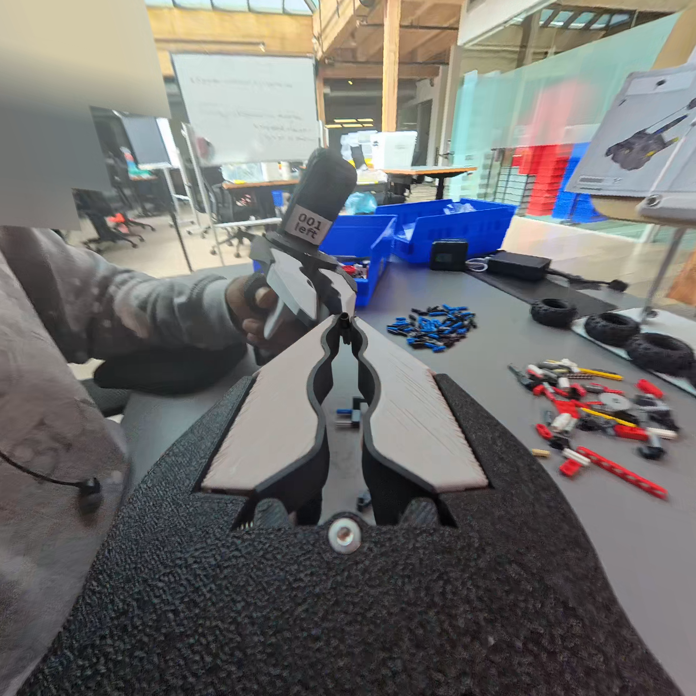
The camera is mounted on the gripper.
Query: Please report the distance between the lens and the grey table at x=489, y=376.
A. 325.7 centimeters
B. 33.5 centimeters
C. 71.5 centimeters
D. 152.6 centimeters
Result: B
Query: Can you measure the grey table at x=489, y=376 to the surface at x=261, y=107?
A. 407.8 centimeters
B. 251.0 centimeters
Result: B
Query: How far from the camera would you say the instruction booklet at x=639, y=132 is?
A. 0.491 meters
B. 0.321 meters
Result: B
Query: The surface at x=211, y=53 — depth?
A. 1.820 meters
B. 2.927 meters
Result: A
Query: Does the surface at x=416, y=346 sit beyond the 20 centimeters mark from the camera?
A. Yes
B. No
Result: A
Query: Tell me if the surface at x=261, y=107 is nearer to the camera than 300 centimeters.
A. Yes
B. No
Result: A
